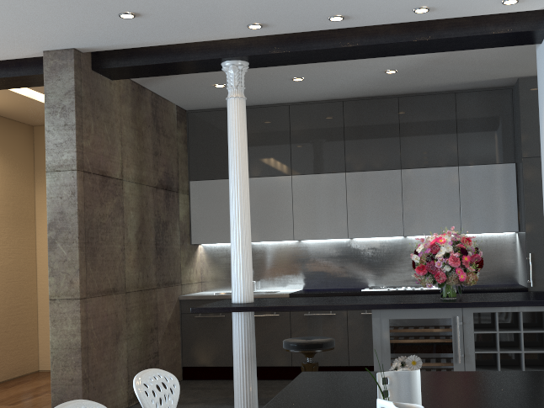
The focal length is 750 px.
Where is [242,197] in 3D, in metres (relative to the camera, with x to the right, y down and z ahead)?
(-0.23, -0.05, 6.03)

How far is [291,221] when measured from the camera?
8229 millimetres

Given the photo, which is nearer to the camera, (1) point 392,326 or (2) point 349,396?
(2) point 349,396

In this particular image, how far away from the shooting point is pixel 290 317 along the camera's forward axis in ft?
25.4

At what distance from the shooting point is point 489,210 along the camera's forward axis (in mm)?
7782

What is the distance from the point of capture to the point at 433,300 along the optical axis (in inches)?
214

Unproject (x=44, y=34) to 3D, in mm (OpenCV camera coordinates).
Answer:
(-1681, -1247, 5590)

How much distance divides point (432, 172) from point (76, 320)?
160 inches

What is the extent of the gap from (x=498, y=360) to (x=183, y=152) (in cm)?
445

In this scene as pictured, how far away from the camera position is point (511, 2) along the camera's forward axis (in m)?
5.14

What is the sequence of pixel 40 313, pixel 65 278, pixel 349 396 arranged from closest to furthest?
pixel 349 396 → pixel 65 278 → pixel 40 313

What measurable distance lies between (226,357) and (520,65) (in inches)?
163

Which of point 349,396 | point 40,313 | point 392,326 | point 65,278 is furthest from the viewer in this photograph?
point 40,313

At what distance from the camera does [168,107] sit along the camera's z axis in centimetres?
801

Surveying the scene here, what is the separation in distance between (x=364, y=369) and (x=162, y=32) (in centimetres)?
397

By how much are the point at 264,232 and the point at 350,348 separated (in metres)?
1.63

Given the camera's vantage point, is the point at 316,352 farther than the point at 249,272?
No

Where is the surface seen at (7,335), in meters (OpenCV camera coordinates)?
(-2.98, 1.48, 8.43)

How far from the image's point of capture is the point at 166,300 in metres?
7.63

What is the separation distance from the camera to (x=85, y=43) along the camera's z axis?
584cm

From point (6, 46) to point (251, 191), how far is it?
3.27m

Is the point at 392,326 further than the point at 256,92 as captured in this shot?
No

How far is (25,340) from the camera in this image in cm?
879
